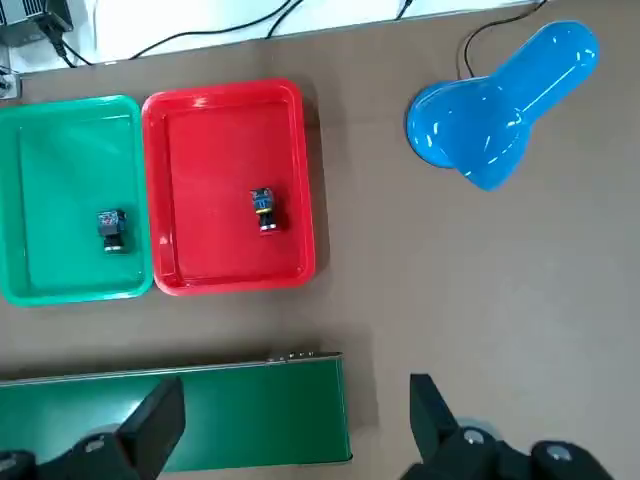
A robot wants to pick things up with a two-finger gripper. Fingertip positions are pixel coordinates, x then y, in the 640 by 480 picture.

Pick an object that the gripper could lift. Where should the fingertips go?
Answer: [[253, 214], [283, 207]]

